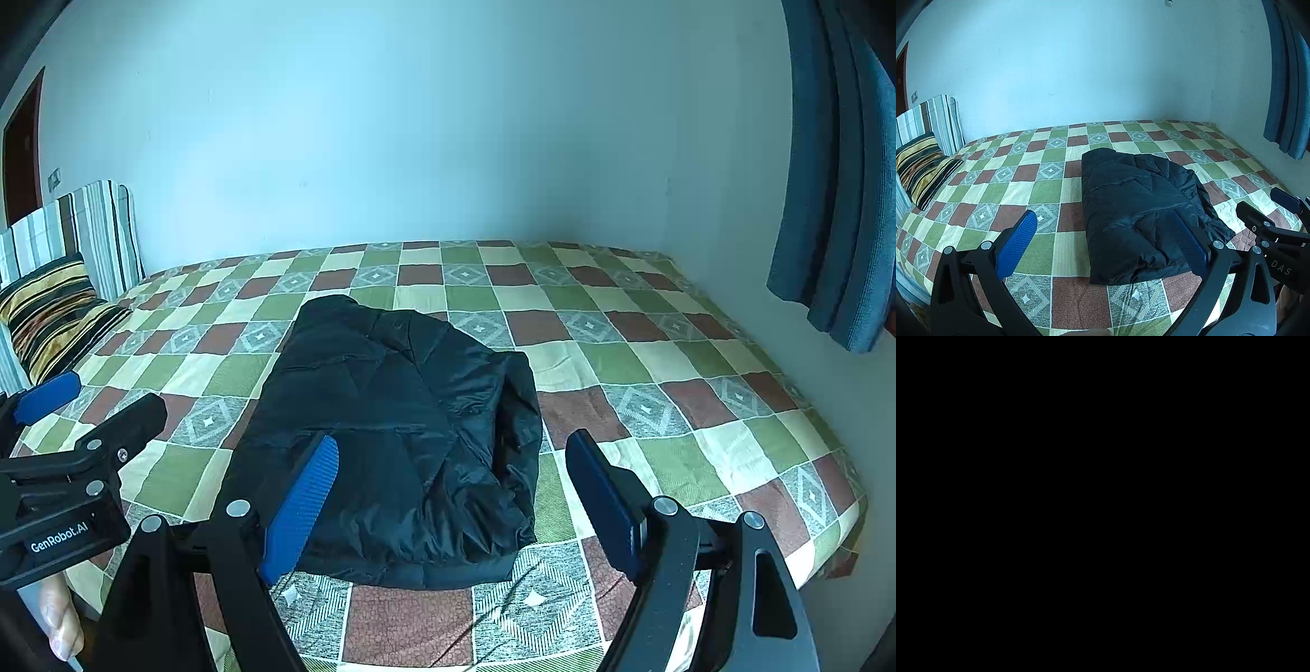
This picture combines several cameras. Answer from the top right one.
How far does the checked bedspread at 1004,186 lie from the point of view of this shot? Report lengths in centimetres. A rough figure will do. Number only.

48

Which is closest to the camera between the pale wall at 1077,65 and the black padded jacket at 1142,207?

black padded jacket

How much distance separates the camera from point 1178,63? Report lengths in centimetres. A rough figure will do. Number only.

78

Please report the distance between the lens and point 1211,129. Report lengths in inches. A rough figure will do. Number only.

34

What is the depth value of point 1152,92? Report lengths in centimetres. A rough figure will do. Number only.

88

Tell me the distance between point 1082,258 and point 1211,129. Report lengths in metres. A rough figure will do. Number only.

1.06

